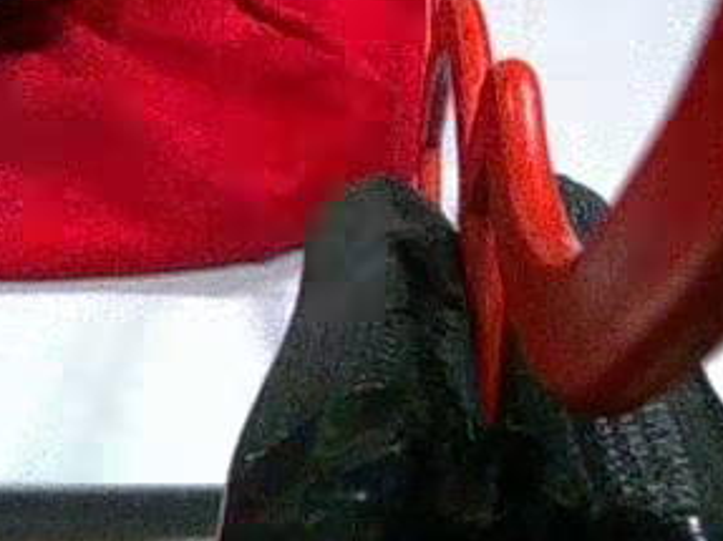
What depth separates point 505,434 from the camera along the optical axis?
0.07 metres

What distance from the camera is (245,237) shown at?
23.0cm

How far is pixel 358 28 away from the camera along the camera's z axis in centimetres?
29.4

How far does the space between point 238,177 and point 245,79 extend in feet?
0.11

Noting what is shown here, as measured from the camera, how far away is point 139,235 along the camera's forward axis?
0.22 meters

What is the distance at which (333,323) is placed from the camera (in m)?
0.07

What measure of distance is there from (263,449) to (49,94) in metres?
0.19

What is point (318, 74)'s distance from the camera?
0.26 metres

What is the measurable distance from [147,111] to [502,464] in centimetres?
18.9

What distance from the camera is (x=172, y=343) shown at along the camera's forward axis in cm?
21.3

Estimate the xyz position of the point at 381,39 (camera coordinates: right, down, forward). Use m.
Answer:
(0.006, -0.067, 0.292)

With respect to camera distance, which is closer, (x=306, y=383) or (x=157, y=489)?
(x=306, y=383)

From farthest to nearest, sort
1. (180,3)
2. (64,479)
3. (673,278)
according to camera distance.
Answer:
(180,3) → (64,479) → (673,278)

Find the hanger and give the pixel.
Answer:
(452, 36)

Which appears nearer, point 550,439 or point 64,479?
point 550,439

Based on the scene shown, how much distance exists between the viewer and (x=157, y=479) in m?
0.19

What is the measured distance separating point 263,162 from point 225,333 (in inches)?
1.74

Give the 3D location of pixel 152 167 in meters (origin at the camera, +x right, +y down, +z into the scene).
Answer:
(-0.047, -0.023, 0.230)
